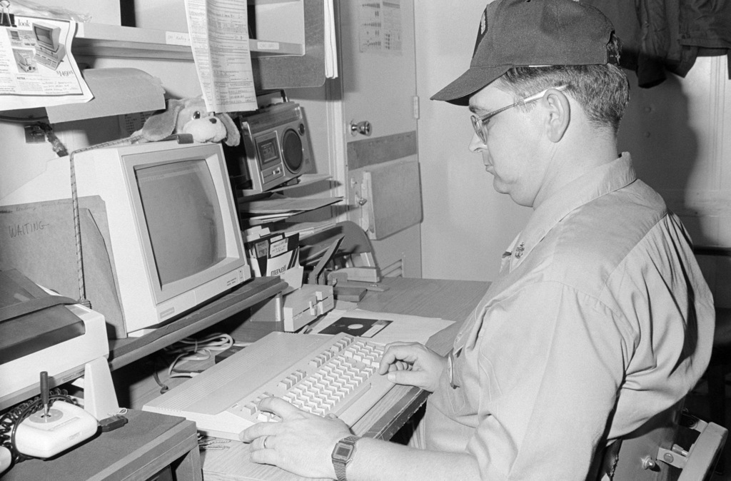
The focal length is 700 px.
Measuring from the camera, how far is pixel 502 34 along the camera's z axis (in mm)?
1114

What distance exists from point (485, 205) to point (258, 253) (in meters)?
1.79

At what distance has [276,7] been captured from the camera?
205 centimetres

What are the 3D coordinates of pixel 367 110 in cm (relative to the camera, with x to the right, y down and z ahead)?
(1, -52, 281)

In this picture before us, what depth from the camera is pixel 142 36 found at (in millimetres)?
1312

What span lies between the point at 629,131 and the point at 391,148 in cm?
104

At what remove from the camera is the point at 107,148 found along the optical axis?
1.29m

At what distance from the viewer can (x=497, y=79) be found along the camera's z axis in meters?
1.11

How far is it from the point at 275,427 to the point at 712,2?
7.89ft

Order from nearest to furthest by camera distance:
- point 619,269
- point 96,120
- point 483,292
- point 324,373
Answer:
point 619,269 → point 324,373 → point 96,120 → point 483,292

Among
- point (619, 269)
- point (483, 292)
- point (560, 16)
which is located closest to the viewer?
point (619, 269)

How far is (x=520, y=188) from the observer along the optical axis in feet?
3.74

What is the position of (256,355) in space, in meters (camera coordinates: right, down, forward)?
(-0.23, 0.24, 1.47)

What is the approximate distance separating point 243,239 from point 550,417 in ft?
3.26

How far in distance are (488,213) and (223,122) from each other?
1925 mm

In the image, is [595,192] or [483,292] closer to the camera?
[595,192]

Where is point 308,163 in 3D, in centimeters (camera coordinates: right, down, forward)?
(-17, -23, 212)

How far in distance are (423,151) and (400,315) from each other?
1.66 metres

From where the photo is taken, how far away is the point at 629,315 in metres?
0.90

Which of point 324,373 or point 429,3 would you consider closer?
point 324,373

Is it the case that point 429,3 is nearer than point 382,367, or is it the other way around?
point 382,367

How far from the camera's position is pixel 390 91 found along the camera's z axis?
3.01 m

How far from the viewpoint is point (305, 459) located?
1.04 metres
